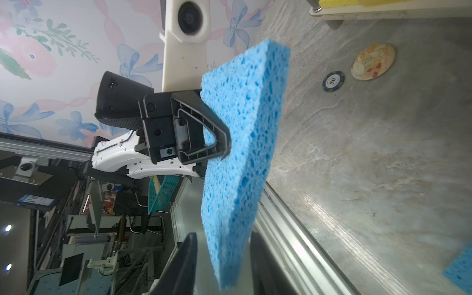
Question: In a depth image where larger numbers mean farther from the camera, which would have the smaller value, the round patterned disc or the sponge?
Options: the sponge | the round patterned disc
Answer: the sponge

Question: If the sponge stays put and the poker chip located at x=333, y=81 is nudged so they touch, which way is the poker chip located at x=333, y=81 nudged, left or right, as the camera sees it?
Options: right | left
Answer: left

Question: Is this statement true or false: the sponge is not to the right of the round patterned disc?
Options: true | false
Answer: true

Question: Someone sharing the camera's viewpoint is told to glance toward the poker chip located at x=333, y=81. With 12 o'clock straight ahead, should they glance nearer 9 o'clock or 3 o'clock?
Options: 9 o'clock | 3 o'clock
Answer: 3 o'clock

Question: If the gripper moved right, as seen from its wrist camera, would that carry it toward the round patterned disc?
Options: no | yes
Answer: yes

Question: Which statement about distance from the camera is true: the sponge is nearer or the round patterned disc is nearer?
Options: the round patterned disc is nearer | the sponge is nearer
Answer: the sponge is nearer

